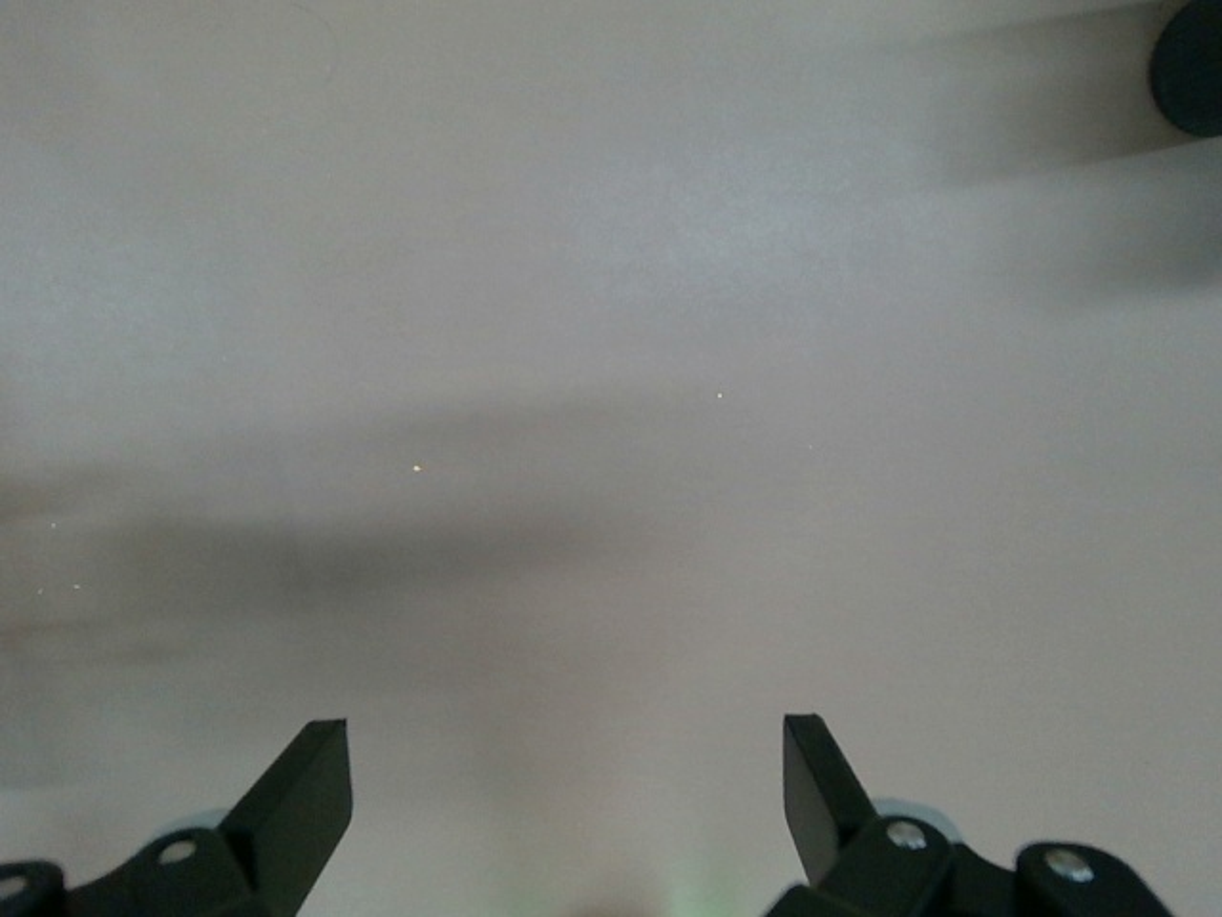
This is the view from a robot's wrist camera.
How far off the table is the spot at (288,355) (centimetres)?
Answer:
0.0 cm
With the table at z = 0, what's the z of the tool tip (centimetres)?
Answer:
42.3 cm
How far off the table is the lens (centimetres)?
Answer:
57.0 cm
